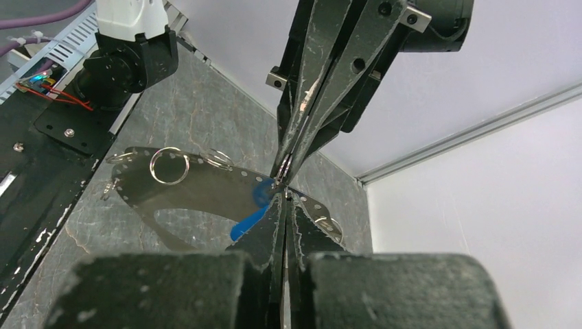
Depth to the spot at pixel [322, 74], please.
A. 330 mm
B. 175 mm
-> B.
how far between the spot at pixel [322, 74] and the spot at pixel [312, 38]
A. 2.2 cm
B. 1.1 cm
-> A.
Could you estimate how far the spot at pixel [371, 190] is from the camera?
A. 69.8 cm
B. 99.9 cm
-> B.
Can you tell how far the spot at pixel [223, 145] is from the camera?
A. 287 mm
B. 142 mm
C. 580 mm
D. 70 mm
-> C.
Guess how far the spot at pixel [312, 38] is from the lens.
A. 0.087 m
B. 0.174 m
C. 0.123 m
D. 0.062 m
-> B.
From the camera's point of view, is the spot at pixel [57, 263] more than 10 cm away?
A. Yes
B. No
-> A.
